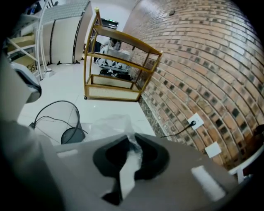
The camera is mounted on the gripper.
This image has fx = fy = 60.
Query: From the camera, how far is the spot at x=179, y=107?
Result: The spot at x=179, y=107 sits about 42.7 centimeters away.
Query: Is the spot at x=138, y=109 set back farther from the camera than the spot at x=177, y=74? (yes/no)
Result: yes
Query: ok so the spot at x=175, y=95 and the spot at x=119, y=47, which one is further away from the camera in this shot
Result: The spot at x=119, y=47 lies farther out.
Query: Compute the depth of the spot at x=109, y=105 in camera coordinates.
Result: It's about 68.5 centimeters away.
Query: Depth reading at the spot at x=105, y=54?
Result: Estimated at 93.6 centimeters.
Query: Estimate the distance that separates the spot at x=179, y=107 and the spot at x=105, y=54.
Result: Around 142.5 centimeters, point to point.
